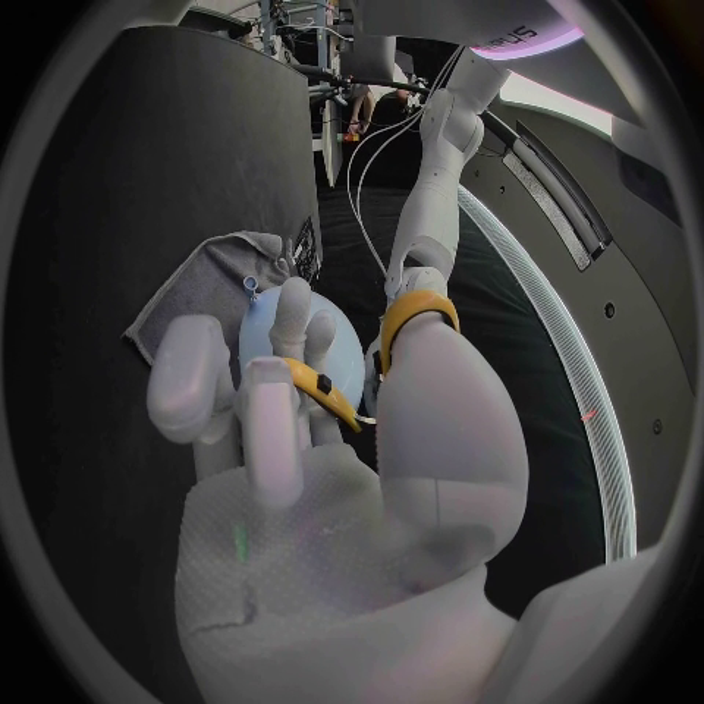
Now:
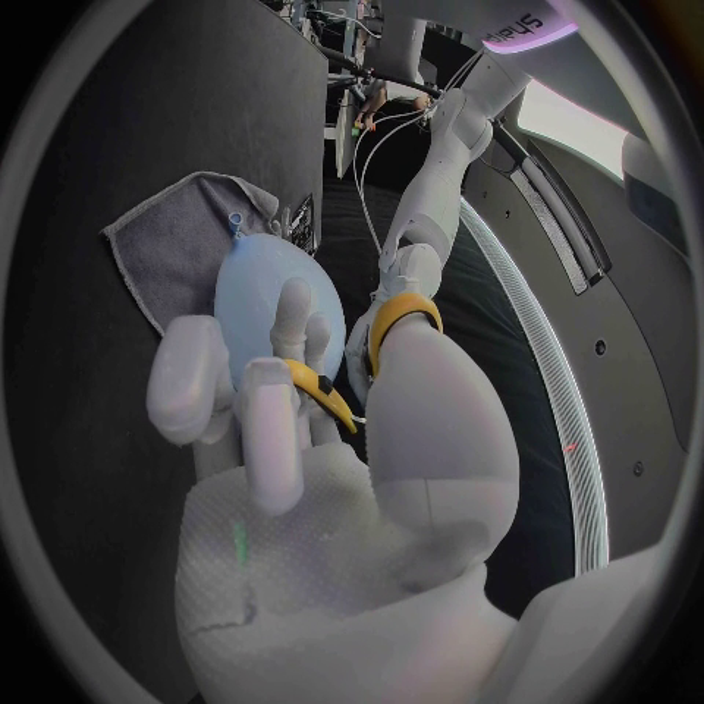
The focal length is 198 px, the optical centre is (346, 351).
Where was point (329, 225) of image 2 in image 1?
[327, 235]
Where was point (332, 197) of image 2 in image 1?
[326, 206]
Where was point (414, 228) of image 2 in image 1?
[417, 248]
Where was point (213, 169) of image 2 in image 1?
[217, 232]
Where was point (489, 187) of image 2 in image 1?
[480, 165]
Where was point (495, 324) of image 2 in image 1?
[503, 304]
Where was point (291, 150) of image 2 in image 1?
[285, 182]
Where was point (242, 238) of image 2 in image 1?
[259, 298]
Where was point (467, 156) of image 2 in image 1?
[460, 160]
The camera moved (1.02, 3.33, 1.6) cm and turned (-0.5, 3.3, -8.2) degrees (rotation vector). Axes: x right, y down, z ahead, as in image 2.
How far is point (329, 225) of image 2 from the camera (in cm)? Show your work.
In image 1: (327, 235)
Lens distortion: too large to triangulate
Estimated depth ~ 153.9 cm
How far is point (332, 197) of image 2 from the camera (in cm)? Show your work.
In image 1: (326, 206)
Lens distortion: too large to triangulate
Estimated depth ~ 189.3 cm
